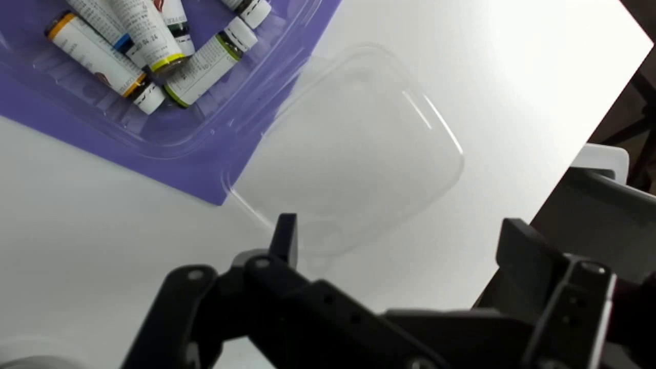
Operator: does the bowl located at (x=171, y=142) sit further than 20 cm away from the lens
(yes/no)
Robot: Yes.
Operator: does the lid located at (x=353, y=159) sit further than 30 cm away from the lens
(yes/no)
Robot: Yes.
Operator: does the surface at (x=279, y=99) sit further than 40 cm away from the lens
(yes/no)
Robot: No.
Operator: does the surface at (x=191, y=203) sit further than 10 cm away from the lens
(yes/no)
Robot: Yes.
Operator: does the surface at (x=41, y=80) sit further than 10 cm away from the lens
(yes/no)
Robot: Yes.
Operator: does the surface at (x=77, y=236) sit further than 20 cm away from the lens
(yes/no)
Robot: Yes.
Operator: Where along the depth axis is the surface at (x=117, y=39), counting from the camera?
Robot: 25.4 cm.
